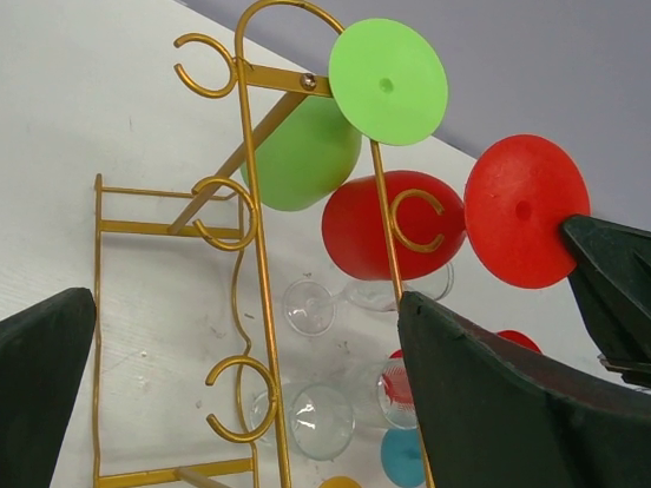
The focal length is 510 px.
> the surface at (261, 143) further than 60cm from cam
No
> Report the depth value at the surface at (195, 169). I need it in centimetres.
Roughly 58.8cm from the viewpoint.
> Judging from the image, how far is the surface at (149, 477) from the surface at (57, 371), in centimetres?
Approximately 41.5cm.
